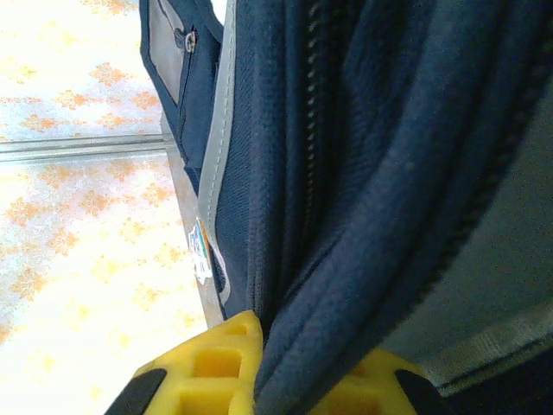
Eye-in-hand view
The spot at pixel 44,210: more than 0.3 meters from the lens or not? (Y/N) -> Y.
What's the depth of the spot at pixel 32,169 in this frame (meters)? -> 0.673 meters.
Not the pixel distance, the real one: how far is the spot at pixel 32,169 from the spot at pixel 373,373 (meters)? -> 0.806 meters.
